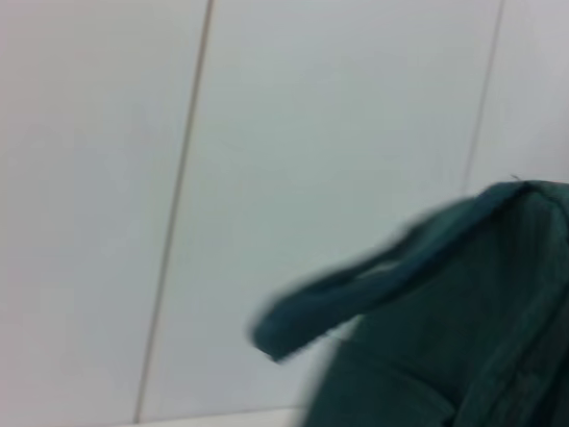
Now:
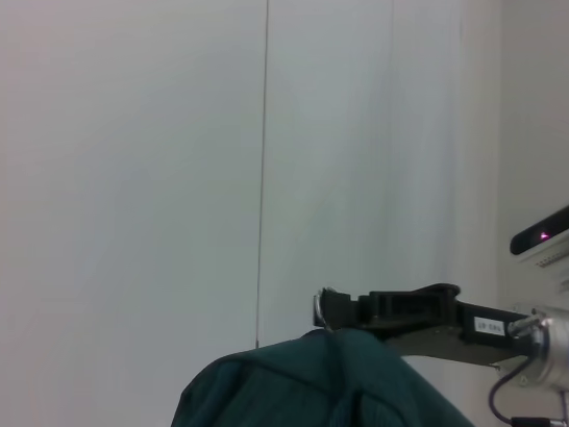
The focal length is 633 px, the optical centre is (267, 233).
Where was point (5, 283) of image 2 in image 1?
[240, 165]
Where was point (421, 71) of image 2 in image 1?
out of view
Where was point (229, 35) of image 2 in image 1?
out of view
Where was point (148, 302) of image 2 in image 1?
[356, 211]
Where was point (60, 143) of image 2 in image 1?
[304, 43]
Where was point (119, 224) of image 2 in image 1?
[342, 130]
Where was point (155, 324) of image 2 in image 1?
[359, 233]
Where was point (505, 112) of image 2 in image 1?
out of view
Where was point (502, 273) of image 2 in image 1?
out of view
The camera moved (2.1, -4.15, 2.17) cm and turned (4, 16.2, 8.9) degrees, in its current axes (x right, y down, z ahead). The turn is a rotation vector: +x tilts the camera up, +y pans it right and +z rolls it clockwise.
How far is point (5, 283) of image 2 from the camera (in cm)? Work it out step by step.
In image 1: (240, 165)
Lens distortion: small
Corrected for the turn = (240, 165) rotated by (-4, -16.2, -8.9) degrees = (47, 227)
Disparity in y = 227 - 283 = -56 px
Pixels from centre = 227 - 233 = -6 px
Depth = (focal length * move down - pixels from centre * move ahead) / disparity = (633 * (-4.15) - (-6) * 2.17) / (-56) = (-2626.95 - (-13.02)) / (-56) = -2613.93 / (-56) = 46.7 cm
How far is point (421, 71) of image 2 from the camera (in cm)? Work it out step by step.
In image 1: out of view, so can't triangulate
Depth: about 114.1 cm
